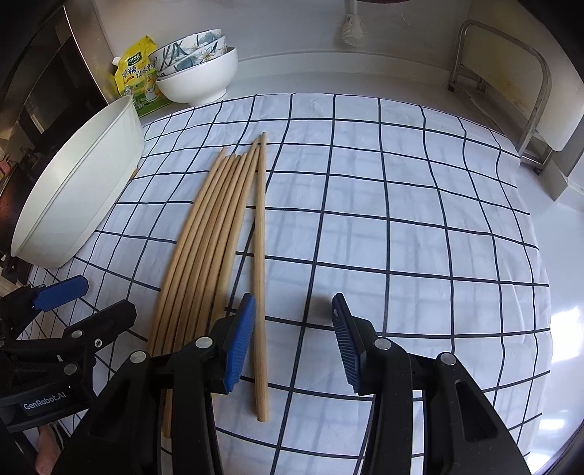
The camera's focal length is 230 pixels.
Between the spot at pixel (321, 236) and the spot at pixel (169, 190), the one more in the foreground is the spot at pixel (321, 236).
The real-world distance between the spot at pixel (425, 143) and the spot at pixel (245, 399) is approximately 26.1 cm.
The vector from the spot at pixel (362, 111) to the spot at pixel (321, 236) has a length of 14.7 cm.
